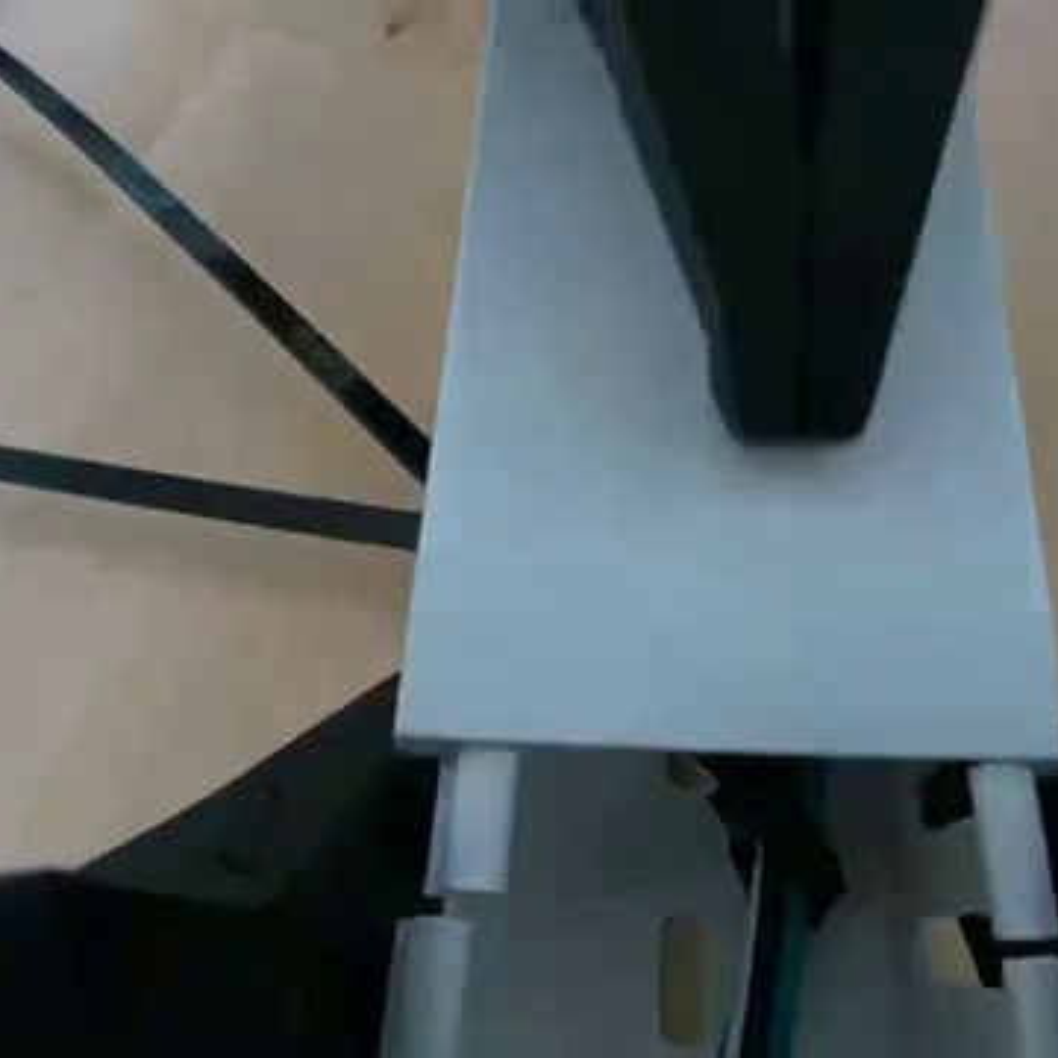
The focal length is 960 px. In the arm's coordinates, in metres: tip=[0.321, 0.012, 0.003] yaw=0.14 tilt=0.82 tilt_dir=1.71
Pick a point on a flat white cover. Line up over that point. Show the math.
Flat white cover: at (724, 559)
Going straight down, the gripper lands at: (698, 703)
Error right in the image ~ 0.001 m
Error up in the image ~ 0.004 m
Image right, in the arm's axes = (cos(yaw), sin(yaw)) = (cos(0.14), sin(0.14)) = (0.990, 0.140)
Image up, in the arm's axes = (-sin(yaw), cos(yaw)) = (-0.140, 0.990)
Move = error right * image right + error up * image up = 0.001 * (0.990, 0.140) + 0.004 * (-0.140, 0.990) = (0.000, 0.004) m
Target = tip + move = (0.321, 0.012) + (0.000, 0.004) = (0.321, 0.016) m
Distance to move = sqrt(0.000**2 + 0.004**2) = 0.004 m
Lined up already (within 0.02 m)? 0.004 < 0.02, so yes
